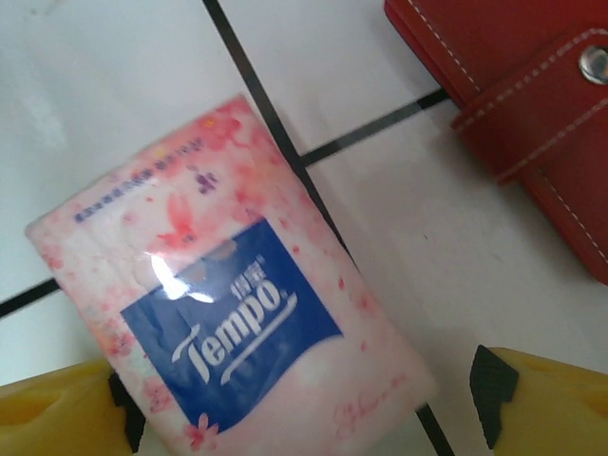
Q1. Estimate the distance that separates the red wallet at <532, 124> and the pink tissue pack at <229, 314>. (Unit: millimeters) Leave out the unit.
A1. 85

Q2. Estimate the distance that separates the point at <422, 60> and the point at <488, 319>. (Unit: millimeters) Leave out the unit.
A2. 75

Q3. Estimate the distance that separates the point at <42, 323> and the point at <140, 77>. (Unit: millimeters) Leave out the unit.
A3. 70

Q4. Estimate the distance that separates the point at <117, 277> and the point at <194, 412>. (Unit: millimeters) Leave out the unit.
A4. 29

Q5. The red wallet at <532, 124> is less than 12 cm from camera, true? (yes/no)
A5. Yes.

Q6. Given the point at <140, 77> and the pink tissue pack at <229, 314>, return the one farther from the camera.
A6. point at <140, 77>

